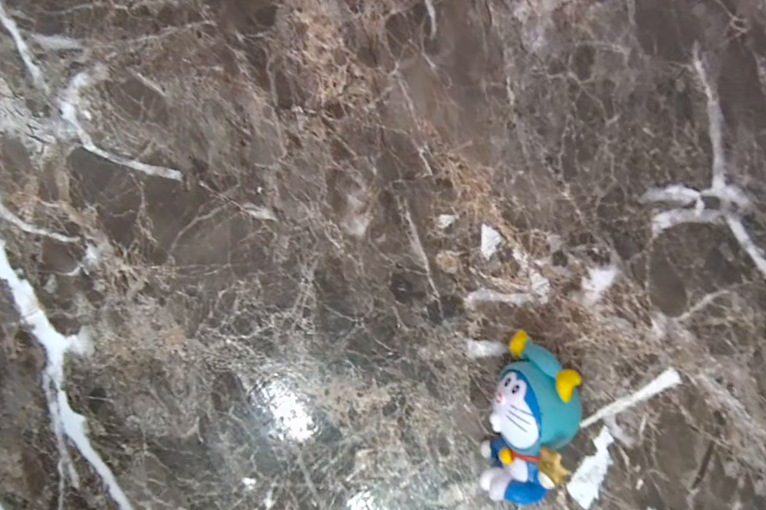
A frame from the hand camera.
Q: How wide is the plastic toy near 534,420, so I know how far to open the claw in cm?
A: 2.7
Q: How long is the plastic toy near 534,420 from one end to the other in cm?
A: 4.8
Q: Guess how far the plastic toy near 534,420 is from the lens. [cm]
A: 17.6
